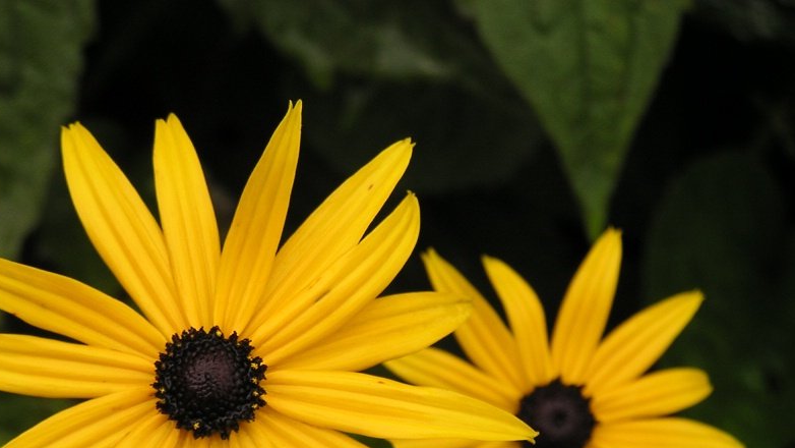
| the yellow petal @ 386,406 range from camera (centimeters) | 20.8 |
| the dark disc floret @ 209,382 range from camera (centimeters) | 21.3 |
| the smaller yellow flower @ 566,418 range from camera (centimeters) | 24.2 |
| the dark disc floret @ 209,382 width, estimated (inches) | 0.6 |
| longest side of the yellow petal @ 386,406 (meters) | 0.032 |
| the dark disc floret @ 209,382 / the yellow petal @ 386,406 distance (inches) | 0.9 |
